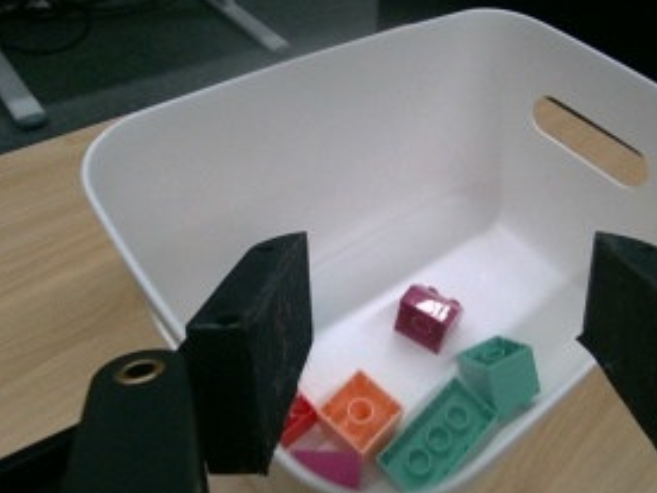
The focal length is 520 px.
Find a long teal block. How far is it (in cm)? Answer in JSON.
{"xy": [436, 437], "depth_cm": 26.9}
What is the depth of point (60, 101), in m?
1.42
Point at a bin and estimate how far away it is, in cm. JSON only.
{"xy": [253, 158], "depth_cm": 25.7}
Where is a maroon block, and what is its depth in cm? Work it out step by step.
Location: (427, 313)
Edges: (400, 300), (448, 330)
Size in the image = sqrt((448 - 400)^2 + (330 - 300)^2) = 57 px
True size: about 3.3 cm
Depth = focal length * true size / size in the image = 520 * 3.3 / 57 = 30.1 cm
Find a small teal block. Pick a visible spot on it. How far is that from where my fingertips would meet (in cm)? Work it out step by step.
Where the fingertips would meet: at (444, 278), depth: about 11.4 cm
Small teal block: at (501, 367), depth: about 27.6 cm
Forward = object depth - fingertip depth = 27.6 - 11.4 = 16.2 cm
Right of the fingertips: about 4.4 cm
Down from the fingertips: about 5.9 cm
Distance = sqrt(forward^2 + right^2 + down^2) = sqrt(16.2^2 + 4.4^2 + 5.9^2) = 17.8 cm
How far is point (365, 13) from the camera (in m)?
2.01
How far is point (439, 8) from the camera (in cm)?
117.8
